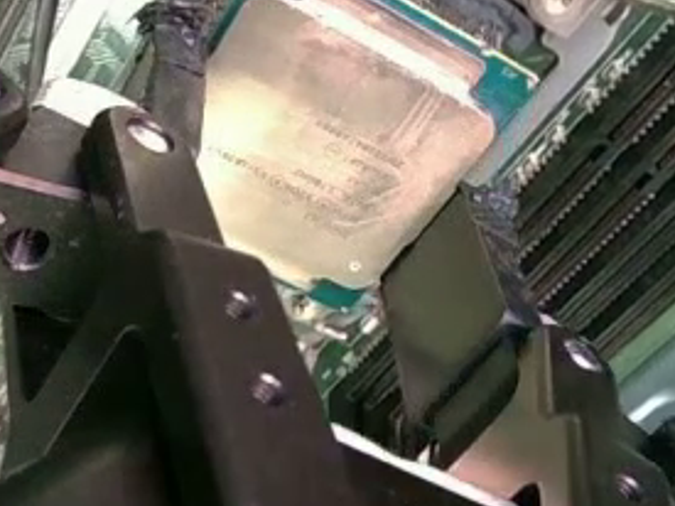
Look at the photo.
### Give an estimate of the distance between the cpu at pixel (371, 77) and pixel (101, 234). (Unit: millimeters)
55 mm

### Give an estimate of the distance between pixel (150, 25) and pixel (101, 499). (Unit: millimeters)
88 mm

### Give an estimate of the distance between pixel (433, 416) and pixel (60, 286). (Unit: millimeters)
56 mm

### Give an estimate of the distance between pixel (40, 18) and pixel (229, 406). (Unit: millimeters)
99 mm

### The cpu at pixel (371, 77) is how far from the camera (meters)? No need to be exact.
0.14 m

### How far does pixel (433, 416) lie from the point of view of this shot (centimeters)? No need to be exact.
14 cm

